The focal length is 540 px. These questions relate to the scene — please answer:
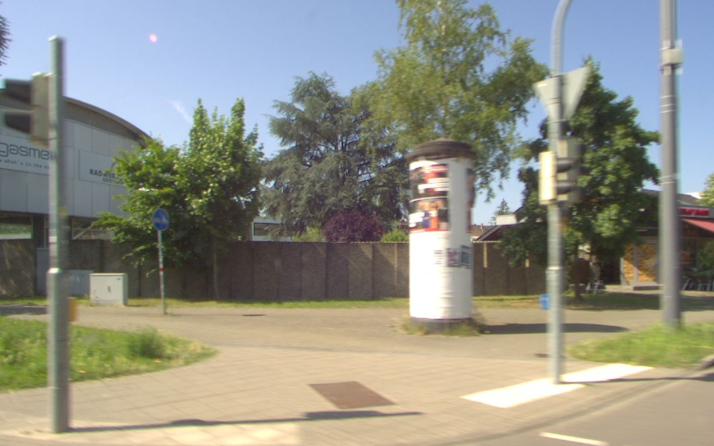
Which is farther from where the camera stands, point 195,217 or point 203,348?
point 195,217

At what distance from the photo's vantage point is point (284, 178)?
4491 centimetres

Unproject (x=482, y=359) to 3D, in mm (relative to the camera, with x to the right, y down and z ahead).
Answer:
(2136, 2231, 9030)

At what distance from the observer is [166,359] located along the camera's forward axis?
7.88m

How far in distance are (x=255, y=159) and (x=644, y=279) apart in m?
19.8

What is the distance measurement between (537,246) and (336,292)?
334 inches

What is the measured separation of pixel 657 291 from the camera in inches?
1012

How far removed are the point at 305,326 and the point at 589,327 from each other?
7.16 metres

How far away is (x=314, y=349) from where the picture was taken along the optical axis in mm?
9716

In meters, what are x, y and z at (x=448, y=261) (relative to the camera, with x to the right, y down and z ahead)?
(2.05, 0.83, 12.02)

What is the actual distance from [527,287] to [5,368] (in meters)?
21.2

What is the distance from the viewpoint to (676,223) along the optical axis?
10.2 m

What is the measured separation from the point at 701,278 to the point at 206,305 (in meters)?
24.5

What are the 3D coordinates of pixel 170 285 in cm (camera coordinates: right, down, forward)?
(-798, 260, 2296)

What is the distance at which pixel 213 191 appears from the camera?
1987cm

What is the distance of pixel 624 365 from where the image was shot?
8.22 meters

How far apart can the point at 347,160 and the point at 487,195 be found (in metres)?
28.2

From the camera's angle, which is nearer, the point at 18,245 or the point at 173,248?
the point at 173,248

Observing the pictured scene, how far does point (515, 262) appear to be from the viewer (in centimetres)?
1931

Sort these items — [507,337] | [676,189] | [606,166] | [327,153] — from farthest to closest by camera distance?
[327,153] → [606,166] → [507,337] → [676,189]

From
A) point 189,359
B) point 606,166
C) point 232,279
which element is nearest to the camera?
point 189,359

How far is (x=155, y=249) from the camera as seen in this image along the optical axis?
2039cm

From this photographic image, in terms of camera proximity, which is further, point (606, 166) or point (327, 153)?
point (327, 153)
